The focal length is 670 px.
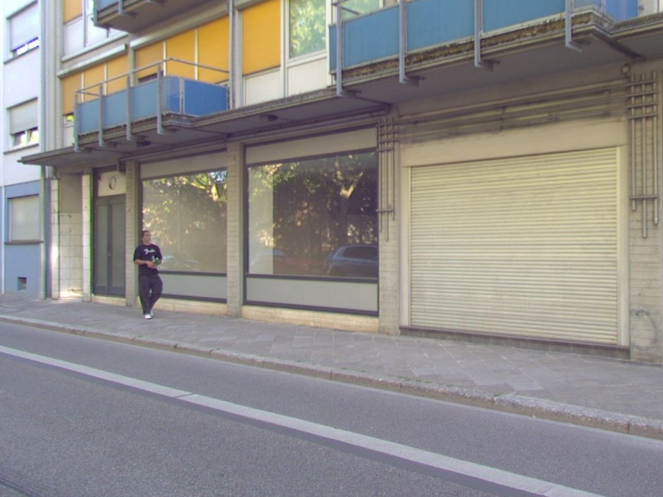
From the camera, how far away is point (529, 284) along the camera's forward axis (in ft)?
29.1

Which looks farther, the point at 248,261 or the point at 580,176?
the point at 248,261

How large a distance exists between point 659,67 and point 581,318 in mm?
3096

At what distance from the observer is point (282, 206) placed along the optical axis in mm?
19266

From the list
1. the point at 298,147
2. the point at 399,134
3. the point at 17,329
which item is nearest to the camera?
the point at 399,134

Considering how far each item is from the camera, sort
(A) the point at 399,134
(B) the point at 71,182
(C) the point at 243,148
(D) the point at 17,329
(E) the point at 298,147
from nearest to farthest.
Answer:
(A) the point at 399,134, (E) the point at 298,147, (C) the point at 243,148, (D) the point at 17,329, (B) the point at 71,182

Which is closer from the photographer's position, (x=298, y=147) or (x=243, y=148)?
(x=298, y=147)

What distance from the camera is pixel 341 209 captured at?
2101 cm

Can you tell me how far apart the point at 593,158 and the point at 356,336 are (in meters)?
4.50

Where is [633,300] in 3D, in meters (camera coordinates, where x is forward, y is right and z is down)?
(7.87, 3.65, 0.60)

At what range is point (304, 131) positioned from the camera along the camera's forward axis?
1184cm

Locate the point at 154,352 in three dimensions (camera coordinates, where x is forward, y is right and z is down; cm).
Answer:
(1065, -276, 158)

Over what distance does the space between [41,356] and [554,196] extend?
25.5 feet

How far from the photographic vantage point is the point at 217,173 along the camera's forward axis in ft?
46.9

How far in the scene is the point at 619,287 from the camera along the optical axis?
8.01 metres

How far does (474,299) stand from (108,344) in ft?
20.4

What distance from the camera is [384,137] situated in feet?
34.6

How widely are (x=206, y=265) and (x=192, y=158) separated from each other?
12.1 ft

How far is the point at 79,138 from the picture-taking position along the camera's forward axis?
1496 cm

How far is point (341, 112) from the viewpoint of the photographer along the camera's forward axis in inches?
429

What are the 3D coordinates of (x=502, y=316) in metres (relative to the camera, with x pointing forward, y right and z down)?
(9.20, 2.38, 0.92)

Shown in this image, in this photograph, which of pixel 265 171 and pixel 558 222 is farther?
pixel 265 171

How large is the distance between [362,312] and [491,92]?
158 inches
